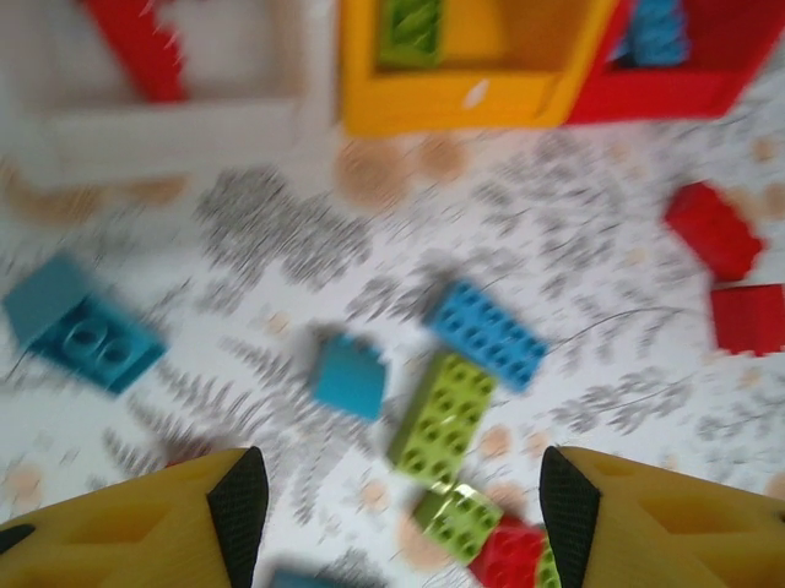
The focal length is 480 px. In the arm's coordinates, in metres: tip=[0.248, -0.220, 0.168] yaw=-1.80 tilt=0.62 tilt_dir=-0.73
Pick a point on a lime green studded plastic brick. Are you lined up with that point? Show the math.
Lime green studded plastic brick: at (429, 446)
Spot straight below the gripper: (314, 395)
Gap right in the image ≈ 0.058 m
Gap up in the image ≈ -0.030 m
Image right, in the arm's axes = (cos(yaw), sin(yaw)) = (cos(-1.80), sin(-1.80)) = (-0.227, -0.974)
Image up, in the arm's axes = (-sin(yaw), cos(yaw)) = (0.974, -0.227)
Move = gap right × image right + gap up × image up = 0.058 × (-0.227, -0.974) + (-0.030) × (0.974, -0.227) = (-0.042, -0.050) m
Target = tip + move = (0.248, -0.220) + (-0.042, -0.050) = (0.206, -0.270) m
Length of the move = √((-0.042)² + (-0.050)²) = 0.065 m
Lined up (within 0.02 m)? 0.065 ≥ 0.02, so no
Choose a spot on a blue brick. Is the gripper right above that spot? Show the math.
Blue brick: at (467, 319)
Spot straight below the gripper: (314, 395)
Gap right in the image ≈ 0.080 m
Gap up in the image ≈ 0.033 m
Image right, in the arm's axes = (cos(yaw), sin(yaw)) = (cos(-1.80), sin(-1.80)) = (-0.227, -0.974)
Image up, in the arm's axes = (-sin(yaw), cos(yaw)) = (0.974, -0.227)
Move = gap right × image right + gap up × image up = 0.080 × (-0.227, -0.974) + 0.033 × (0.974, -0.227) = (0.014, -0.085) m
Target = tip + move = (0.248, -0.220) + (0.014, -0.085) = (0.262, -0.305) m
Length of the move = √(0.014² + (-0.085)²) = 0.086 m
Lined up (within 0.02 m)? 0.086 ≥ 0.02, so no
